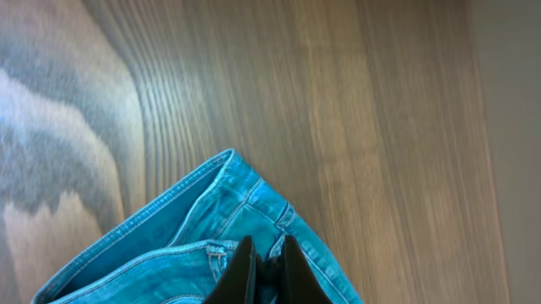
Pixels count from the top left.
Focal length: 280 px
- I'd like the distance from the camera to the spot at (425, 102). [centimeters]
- About 40.7 cm from the camera.
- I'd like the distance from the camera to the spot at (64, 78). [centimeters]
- About 20.8 cm from the camera.
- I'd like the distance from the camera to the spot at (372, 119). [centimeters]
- About 35.4 cm from the camera.
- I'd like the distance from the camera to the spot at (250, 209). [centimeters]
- About 26.4 cm from the camera.
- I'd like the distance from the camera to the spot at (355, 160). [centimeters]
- About 33.8 cm from the camera.
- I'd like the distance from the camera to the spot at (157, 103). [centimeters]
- About 23.7 cm from the camera.
